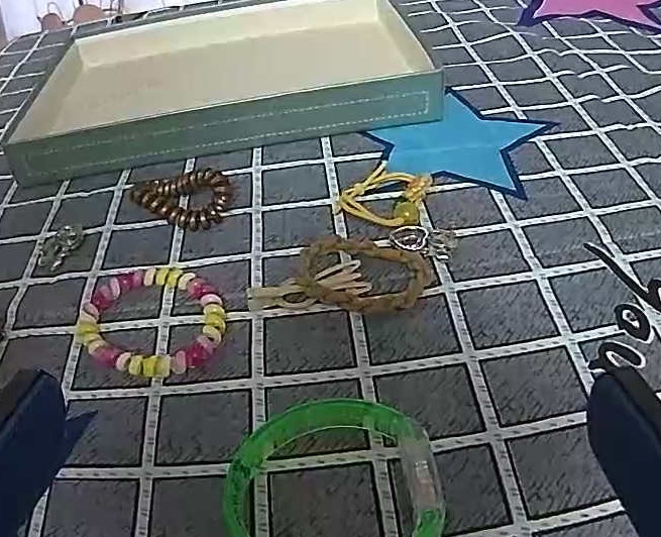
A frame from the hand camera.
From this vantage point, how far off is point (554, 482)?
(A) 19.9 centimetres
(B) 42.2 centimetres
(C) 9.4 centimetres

A

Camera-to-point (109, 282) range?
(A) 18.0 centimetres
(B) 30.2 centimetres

B

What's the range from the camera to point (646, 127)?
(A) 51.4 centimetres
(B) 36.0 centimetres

B

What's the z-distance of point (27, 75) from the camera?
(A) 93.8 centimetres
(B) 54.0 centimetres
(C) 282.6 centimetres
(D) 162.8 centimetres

B

